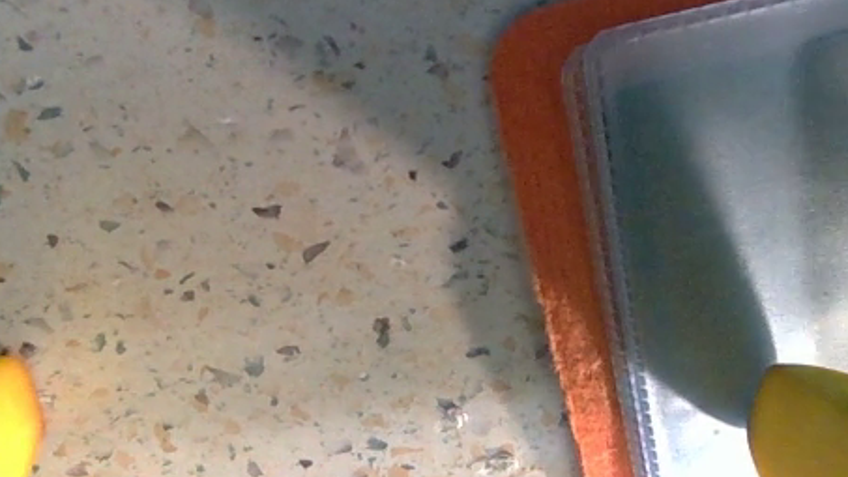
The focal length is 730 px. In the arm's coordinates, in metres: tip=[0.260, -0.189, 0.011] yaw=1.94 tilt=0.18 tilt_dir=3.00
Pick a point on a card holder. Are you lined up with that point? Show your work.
Card holder: at (540, 249)
Spot straight below the gripper: (388, 388)
Gap right in the image ≈ 0.018 m
Gap up in the image ≈ 0.021 m
Image right, in the arm's axes = (cos(yaw), sin(yaw)) = (cos(1.94), sin(1.94)) = (-0.361, 0.933)
Image up, in the arm's axes = (-sin(yaw), cos(yaw)) = (-0.933, -0.361)
Move = gap right × image right + gap up × image up = 0.018 × (-0.361, 0.933) + 0.021 × (-0.933, -0.361) = (-0.026, 0.009) m
Target = tip + move = (0.260, -0.189) + (-0.026, 0.009) = (0.234, -0.180) m
Distance to move = √((-0.026)² + 0.009²) = 0.028 m
Lined up (within 0.02 m)? 0.028 ≥ 0.02, so no
